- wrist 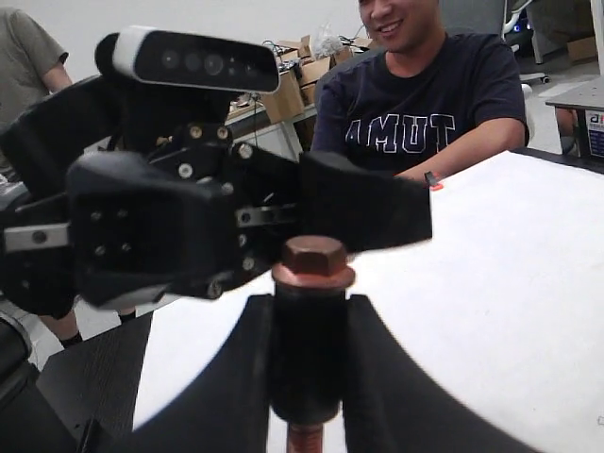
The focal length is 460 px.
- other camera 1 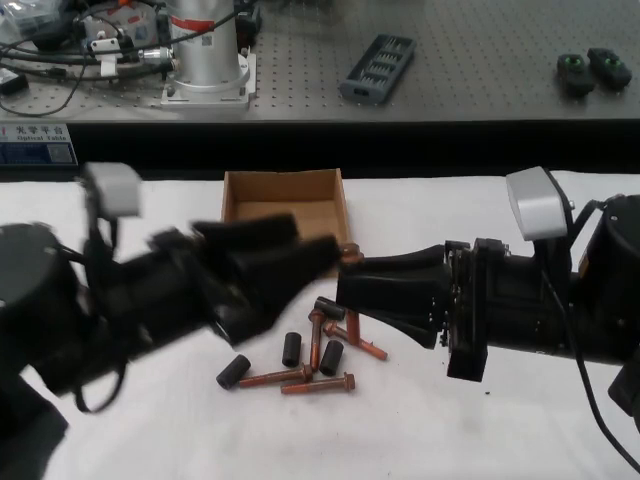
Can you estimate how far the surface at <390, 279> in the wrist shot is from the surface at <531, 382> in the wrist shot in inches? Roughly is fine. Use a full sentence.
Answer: The 3D distance between the surface at <531, 382> in the wrist shot and the surface at <390, 279> in the wrist shot comes to 8 inches.
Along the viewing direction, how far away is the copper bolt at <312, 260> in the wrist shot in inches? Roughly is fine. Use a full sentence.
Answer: The copper bolt at <312, 260> in the wrist shot sits 4 inches from the camera.
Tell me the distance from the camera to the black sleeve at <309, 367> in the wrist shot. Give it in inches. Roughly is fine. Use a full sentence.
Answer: The black sleeve at <309, 367> in the wrist shot has a depth from the camera of 4 inches.
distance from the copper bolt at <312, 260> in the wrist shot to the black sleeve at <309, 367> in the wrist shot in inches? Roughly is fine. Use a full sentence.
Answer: From the copper bolt at <312, 260> in the wrist shot to the black sleeve at <309, 367> in the wrist shot it is 1 inch.
